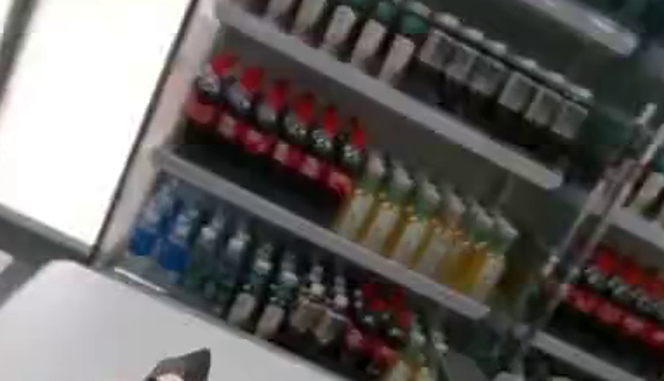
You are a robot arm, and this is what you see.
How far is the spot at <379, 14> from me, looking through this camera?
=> Looks like 1.32 meters.
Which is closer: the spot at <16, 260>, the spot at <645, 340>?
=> It's the spot at <645, 340>.
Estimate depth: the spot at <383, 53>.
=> Maybe 1.34 meters.
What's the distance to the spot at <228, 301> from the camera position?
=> Depth: 1.40 meters.
